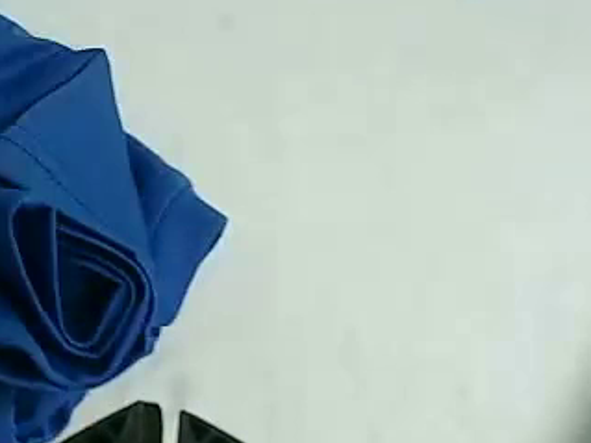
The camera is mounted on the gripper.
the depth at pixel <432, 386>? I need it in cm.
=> 28.7
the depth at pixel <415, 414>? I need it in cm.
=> 28.1
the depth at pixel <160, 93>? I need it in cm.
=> 31.2
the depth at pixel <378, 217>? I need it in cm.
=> 31.1
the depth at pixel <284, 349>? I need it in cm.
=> 28.0
